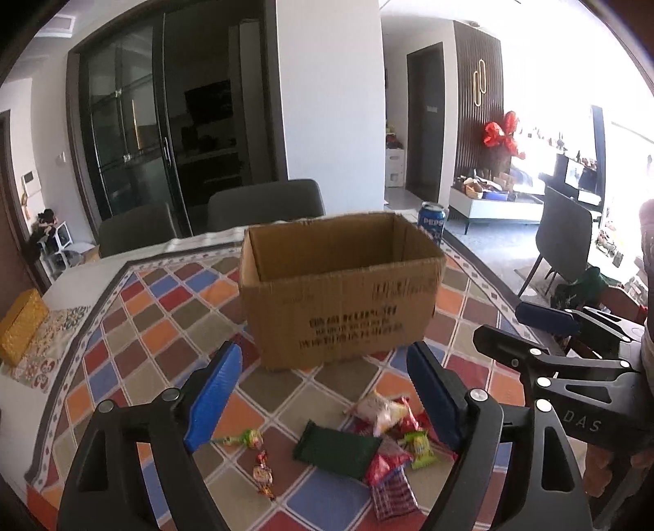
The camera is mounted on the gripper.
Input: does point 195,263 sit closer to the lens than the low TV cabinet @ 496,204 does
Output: Yes
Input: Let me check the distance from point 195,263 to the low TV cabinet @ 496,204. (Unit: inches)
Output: 102.4
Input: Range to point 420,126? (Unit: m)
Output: 2.881
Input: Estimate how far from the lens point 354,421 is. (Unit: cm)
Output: 26.1
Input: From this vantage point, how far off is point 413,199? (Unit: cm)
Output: 307.4
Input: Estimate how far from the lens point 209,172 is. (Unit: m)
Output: 2.547
